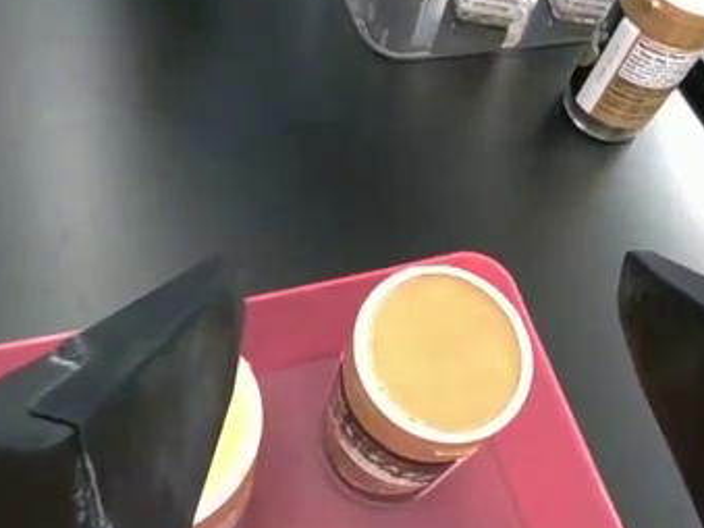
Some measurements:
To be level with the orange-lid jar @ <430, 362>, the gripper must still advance 8 centimeters.
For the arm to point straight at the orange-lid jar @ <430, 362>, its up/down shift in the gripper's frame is 7 centimeters down.
